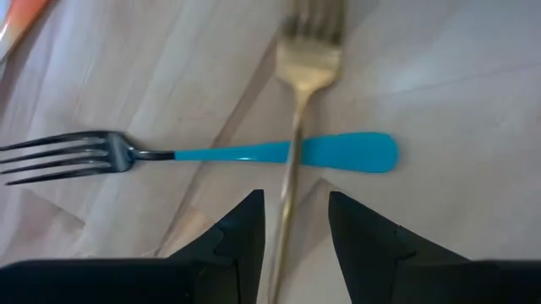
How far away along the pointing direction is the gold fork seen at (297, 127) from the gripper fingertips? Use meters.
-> 0.019 m
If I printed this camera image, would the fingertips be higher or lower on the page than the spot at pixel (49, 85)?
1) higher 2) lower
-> 2
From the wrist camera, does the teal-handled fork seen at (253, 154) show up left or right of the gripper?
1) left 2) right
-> 1
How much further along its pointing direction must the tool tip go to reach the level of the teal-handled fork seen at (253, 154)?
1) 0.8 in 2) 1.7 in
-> 1
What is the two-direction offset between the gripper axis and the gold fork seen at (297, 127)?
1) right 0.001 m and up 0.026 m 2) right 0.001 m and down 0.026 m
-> 1
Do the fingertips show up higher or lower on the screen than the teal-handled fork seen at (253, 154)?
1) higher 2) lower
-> 2
